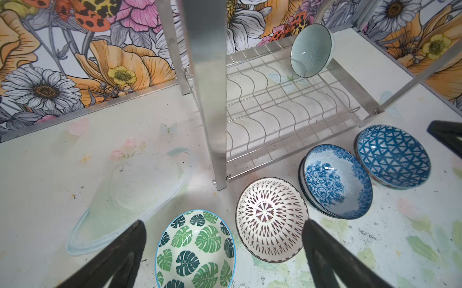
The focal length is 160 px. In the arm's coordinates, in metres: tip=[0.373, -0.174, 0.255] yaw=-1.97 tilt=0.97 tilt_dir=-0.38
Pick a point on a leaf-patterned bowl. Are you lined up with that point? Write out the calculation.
Leaf-patterned bowl: at (196, 250)
Where the gripper would land if it went straight down: (226, 234)
Offset right in the image ≈ -0.053 m
Offset up in the image ≈ -0.023 m
Image right, in the arm's axes = (cos(yaw), sin(yaw)) = (cos(-1.97), sin(-1.97)) = (-0.389, -0.921)
Image up, in the arm's axes = (-sin(yaw), cos(yaw)) = (0.921, -0.389)
Move = offset right · image right + offset up · image up = -0.053 · (-0.389, -0.921) + (-0.023) · (0.921, -0.389) = (-0.001, 0.058) m
Target = tip + move = (0.373, -0.174) + (-0.001, 0.058) = (0.372, -0.116) m
Distance to move = √((-0.001)² + 0.058²) = 0.058 m
Lined up (within 0.02 m)? 0.058 ≥ 0.02, so no
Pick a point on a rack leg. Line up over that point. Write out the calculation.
Rack leg: at (202, 14)
Where the gripper would land if it went straight down: (226, 234)
Offset right in the image ≈ -0.007 m
Offset up in the image ≈ 0.075 m
Image right, in the arm's axes = (cos(yaw), sin(yaw)) = (cos(-1.97), sin(-1.97)) = (-0.389, -0.921)
Image up, in the arm's axes = (-sin(yaw), cos(yaw)) = (0.921, -0.389)
Move = offset right · image right + offset up · image up = -0.007 · (-0.389, -0.921) + 0.075 · (0.921, -0.389) = (0.072, -0.023) m
Target = tip + move = (0.373, -0.174) + (0.072, -0.023) = (0.445, -0.197) m
Distance to move = √(0.072² + (-0.023)²) = 0.076 m
Lined up already (within 0.02 m)? 0.076 ≥ 0.02, so no
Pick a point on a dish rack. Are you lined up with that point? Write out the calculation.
Dish rack: at (287, 111)
Where the gripper would land if it went straight down: (226, 234)
Offset right in the image ≈ 0.165 m
Offset up in the image ≈ 0.265 m
Image right, in the arm's axes = (cos(yaw), sin(yaw)) = (cos(-1.97), sin(-1.97)) = (-0.389, -0.921)
Image up, in the arm's axes = (-sin(yaw), cos(yaw)) = (0.921, -0.389)
Move = offset right · image right + offset up · image up = 0.165 · (-0.389, -0.921) + 0.265 · (0.921, -0.389) = (0.180, -0.255) m
Target = tip + move = (0.373, -0.174) + (0.180, -0.255) = (0.553, -0.429) m
Distance to move = √(0.180² + (-0.255)²) = 0.312 m
Lined up (within 0.02 m)? 0.312 ≥ 0.02, so no
